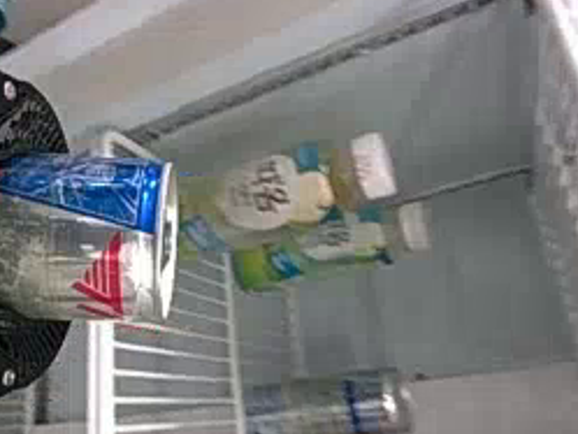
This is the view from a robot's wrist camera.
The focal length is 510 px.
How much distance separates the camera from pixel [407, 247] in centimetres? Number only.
43.9
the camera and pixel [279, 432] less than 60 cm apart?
Yes
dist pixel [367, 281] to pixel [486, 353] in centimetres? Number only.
14.2
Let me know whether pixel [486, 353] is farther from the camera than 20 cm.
Yes
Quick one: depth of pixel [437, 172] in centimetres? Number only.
52.4
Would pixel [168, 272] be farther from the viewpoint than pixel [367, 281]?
No
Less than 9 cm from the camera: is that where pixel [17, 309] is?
No
